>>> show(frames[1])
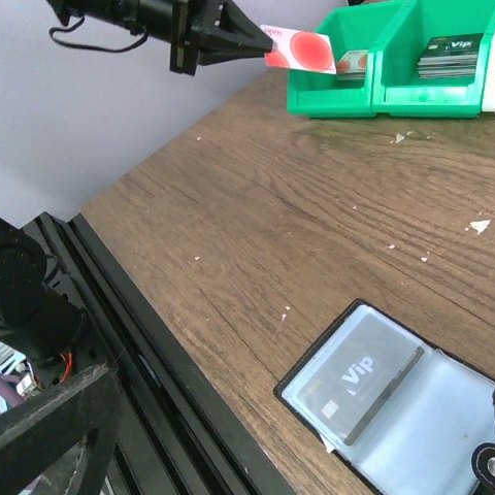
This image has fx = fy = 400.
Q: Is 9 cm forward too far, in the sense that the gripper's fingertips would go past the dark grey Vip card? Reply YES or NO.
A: NO.
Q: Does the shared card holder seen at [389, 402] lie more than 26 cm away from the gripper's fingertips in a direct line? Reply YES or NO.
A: NO.
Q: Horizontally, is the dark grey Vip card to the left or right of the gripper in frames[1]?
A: Right.
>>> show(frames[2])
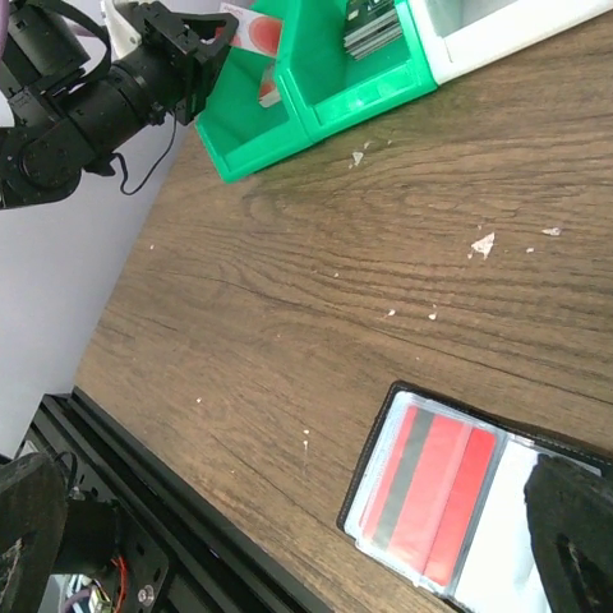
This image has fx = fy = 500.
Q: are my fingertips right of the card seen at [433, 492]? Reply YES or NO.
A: NO.
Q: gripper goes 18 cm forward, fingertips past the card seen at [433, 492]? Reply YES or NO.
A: YES.
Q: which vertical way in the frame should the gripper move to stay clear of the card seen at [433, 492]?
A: Up.
